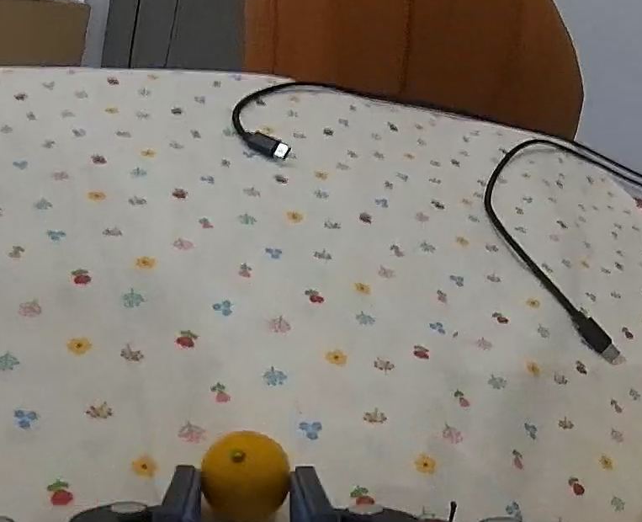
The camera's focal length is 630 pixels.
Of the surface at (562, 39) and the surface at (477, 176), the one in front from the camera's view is the surface at (477, 176).
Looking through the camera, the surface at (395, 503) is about 182 mm away.
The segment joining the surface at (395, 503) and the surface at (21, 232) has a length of 173 mm.
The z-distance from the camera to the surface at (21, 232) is 228 mm.
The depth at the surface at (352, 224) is 300 mm.
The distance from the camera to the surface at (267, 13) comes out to 429 mm.
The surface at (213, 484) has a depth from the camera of 152 mm.
